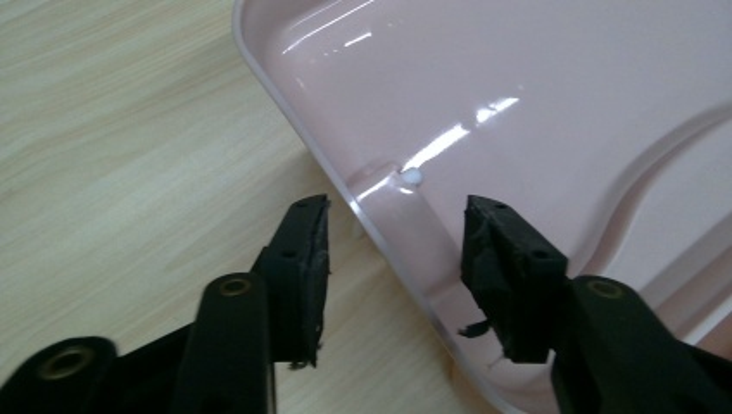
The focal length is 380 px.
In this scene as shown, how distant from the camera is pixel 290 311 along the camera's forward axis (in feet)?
0.246

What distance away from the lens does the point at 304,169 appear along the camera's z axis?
211 mm

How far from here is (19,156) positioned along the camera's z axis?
0.196m

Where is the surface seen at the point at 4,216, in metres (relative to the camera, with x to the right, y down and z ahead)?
(-0.187, 0.005, 0.192)

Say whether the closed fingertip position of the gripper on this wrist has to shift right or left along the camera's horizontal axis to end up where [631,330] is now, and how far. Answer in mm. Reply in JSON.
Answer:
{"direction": "right", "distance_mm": 33}

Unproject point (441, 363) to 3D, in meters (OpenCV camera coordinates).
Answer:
(0.042, 0.087, 0.208)

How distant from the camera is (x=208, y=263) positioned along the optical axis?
0.656ft

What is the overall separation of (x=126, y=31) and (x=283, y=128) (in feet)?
0.340

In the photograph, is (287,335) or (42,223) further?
(42,223)

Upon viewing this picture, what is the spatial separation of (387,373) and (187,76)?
199 millimetres

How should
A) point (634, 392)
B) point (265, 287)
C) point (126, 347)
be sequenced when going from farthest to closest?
point (126, 347), point (265, 287), point (634, 392)

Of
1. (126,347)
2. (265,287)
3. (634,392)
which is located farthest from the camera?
(126,347)

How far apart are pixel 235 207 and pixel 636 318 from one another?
7.27 inches

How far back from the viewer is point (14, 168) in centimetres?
19.5

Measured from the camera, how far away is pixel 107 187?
19.9cm

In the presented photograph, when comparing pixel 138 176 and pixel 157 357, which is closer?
pixel 157 357

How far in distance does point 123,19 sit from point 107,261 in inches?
5.32

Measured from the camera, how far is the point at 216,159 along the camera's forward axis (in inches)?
8.12

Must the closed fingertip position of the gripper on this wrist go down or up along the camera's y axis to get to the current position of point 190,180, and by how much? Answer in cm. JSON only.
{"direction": "up", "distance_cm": 2.2}

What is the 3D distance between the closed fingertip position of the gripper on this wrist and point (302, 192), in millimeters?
107

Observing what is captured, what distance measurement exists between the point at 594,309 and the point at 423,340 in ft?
0.508

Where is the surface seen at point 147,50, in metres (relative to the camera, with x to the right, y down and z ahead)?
(-0.123, -0.088, 0.209)

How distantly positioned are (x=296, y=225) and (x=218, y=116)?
0.482 feet

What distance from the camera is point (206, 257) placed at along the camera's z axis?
0.657 ft

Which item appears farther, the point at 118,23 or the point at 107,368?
the point at 118,23

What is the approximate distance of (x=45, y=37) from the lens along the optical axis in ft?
0.670

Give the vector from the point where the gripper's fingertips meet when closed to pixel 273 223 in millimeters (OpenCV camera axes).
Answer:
(-60, 1, 92)
